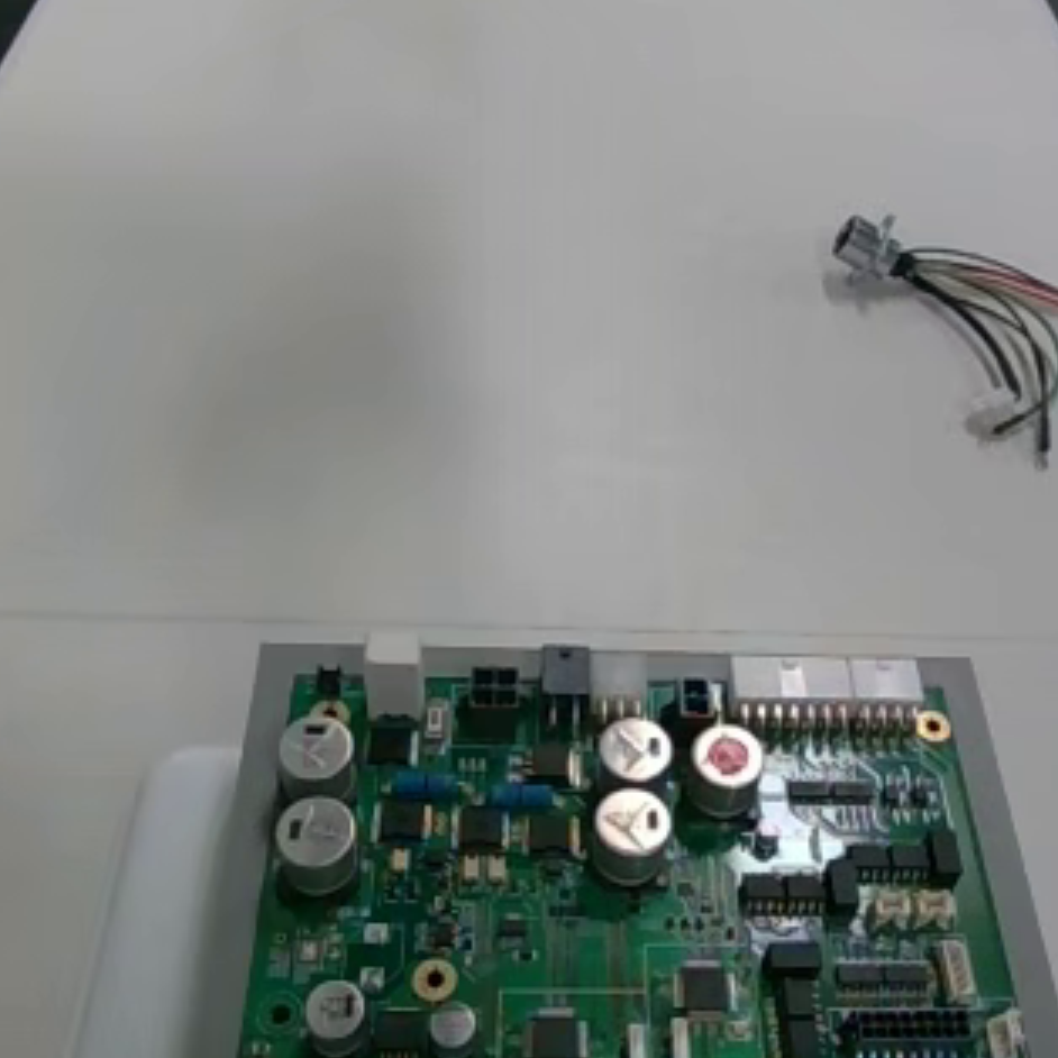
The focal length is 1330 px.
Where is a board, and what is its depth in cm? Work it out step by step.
Position in the image: (830, 1012)
Endpoints: (250, 973), (1004, 962)
Span in the image = √((1004 − 250)² + (973 − 962)²) = 754 px
True span ≈ 17.0 cm
Depth = focal length × true span / span in the image = 1330 × 17.0 / 754 = 30.0 cm
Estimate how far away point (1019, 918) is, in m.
0.311
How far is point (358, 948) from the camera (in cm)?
29.7
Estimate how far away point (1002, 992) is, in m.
0.299
